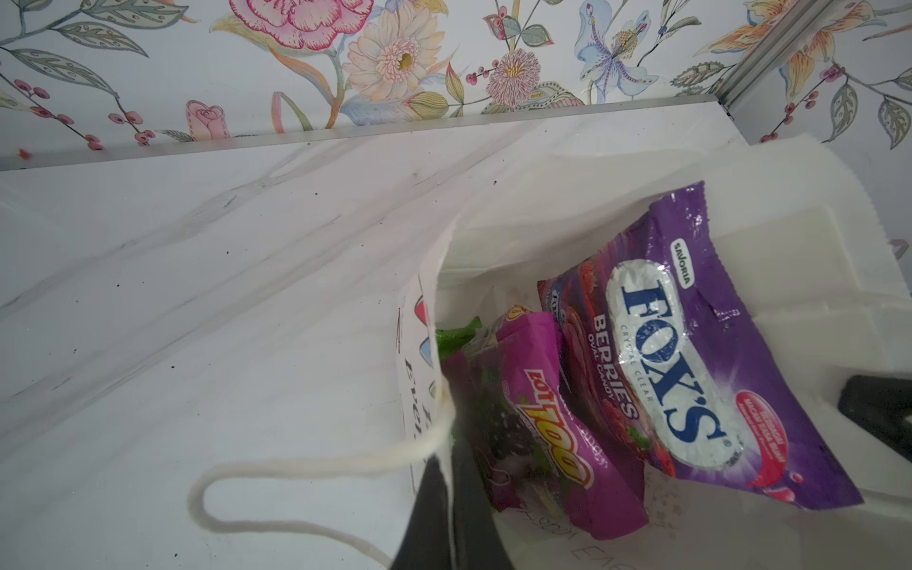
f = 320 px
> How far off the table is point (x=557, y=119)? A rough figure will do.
Around 0.00 meters.
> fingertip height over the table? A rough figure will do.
Around 0.25 meters.
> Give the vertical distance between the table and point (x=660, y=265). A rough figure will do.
Around 0.24 meters.
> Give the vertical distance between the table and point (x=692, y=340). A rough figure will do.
Around 0.23 meters.
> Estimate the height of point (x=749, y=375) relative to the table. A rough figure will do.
Around 0.24 meters.
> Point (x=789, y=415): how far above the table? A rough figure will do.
Around 0.24 meters.
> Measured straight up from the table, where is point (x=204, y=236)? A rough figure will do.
Around 0.00 meters.
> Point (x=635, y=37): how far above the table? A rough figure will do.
Around 0.08 meters.
